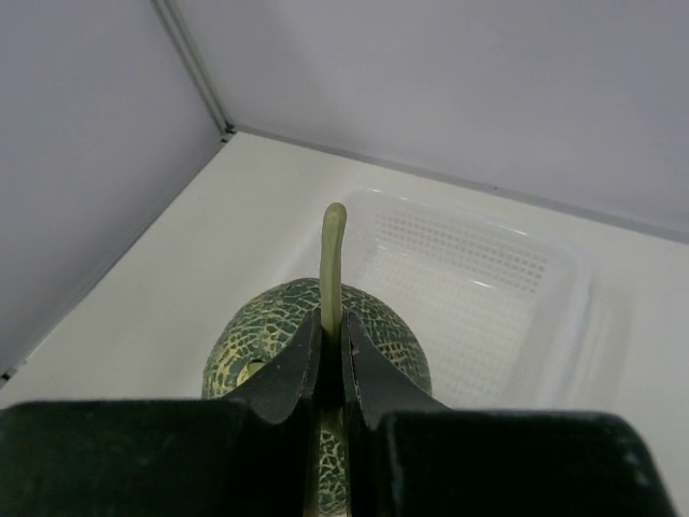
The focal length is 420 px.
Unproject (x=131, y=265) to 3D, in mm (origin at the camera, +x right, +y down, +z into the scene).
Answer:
(-386, 6, 762)

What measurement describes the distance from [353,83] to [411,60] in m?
0.119

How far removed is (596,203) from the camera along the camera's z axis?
63.6 cm

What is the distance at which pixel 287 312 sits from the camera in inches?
7.52

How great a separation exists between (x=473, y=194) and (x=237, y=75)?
0.510 m

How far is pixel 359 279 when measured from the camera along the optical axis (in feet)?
2.136

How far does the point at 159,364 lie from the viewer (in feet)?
2.084

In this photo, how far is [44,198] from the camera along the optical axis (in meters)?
0.701

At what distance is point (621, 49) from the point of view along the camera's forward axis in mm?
463

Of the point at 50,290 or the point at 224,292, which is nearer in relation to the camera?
the point at 224,292

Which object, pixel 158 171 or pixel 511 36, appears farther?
pixel 158 171

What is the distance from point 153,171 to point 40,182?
213 millimetres

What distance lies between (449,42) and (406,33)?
0.205ft

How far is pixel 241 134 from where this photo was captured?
3.045ft

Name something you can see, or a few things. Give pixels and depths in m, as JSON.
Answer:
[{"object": "melon", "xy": [264, 329], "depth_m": 0.189}]

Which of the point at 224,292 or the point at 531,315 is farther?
the point at 224,292

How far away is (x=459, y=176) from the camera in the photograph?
73.5 centimetres

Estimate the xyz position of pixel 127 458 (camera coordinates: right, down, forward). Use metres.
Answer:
(-0.016, 0.015, 0.031)
